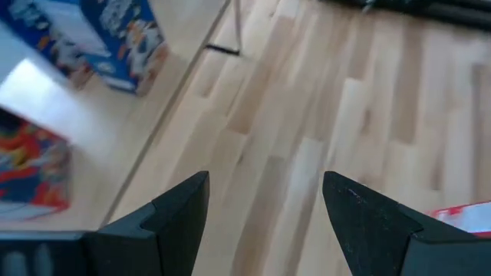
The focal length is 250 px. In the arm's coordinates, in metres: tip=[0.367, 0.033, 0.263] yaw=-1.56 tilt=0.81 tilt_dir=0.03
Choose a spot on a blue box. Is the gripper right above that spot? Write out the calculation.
Blue box: at (23, 16)
Going straight down, the gripper lands at: (260, 238)
Error right in the picture ≈ -0.193 m
Error up in the picture ≈ 0.148 m
Picture right, in the arm's axes = (cos(yaw), sin(yaw)) = (cos(-1.56), sin(-1.56)) = (0.011, -1.000)
Picture up, in the arm's axes = (-sin(yaw), cos(yaw)) = (1.000, 0.011)
Move = error right * picture right + error up * picture up = -0.193 * (0.011, -1.000) + 0.148 * (1.000, 0.011) = (0.146, 0.195) m
Target = tip + move = (0.367, 0.033) + (0.146, 0.195) = (0.513, 0.228) m
Distance to move = sqrt(0.146^2 + 0.195^2) = 0.244 m
Lined up (within 0.02 m)? 0.244 >= 0.02, so no
